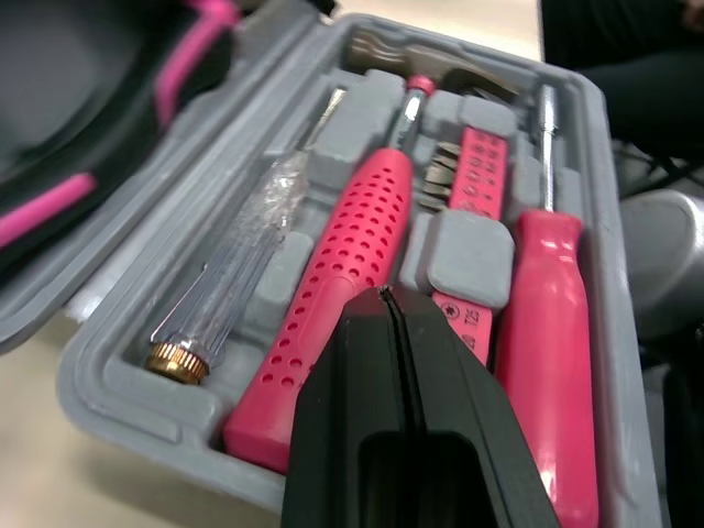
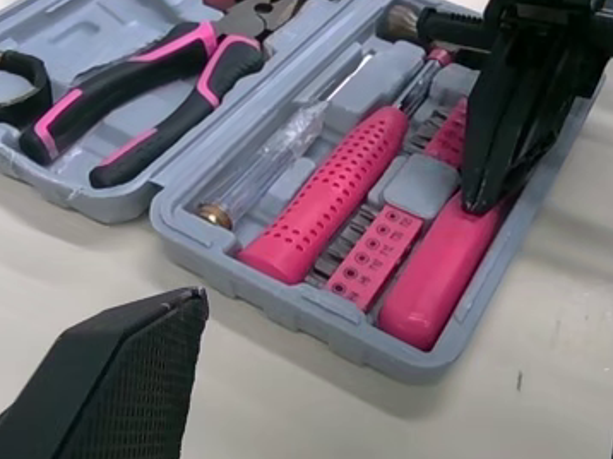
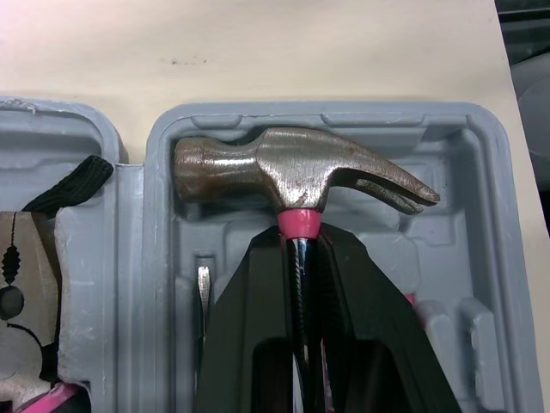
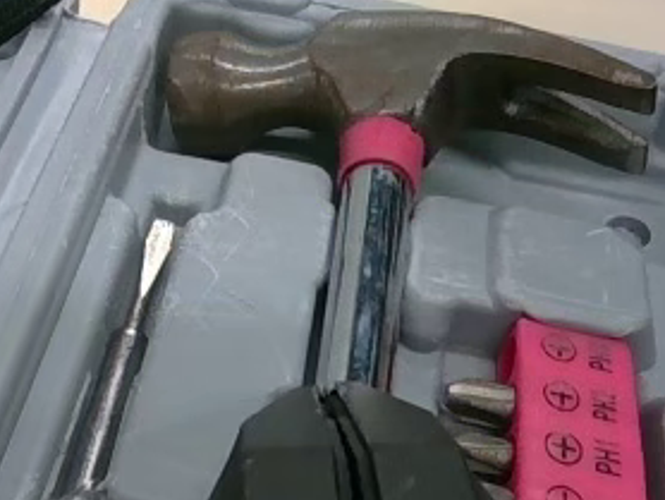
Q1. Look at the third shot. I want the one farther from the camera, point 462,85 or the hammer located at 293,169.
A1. Point 462,85, it's more distant.

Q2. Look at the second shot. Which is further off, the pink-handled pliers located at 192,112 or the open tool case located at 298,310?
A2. I think the pink-handled pliers.

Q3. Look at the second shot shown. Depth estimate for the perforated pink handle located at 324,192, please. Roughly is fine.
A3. Roughly 25 cm.

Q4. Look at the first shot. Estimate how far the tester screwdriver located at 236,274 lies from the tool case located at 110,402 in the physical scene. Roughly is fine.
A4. roughly 4 cm

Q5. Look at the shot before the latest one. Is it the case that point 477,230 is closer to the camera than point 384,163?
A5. No

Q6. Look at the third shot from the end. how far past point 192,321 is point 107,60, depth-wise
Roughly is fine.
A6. It's 21 cm deeper.

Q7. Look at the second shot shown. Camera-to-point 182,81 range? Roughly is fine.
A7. It's 31 cm away.

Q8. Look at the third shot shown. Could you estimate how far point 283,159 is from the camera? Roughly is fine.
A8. Roughly 10 cm from the viewpoint.

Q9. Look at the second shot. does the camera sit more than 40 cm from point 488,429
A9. No

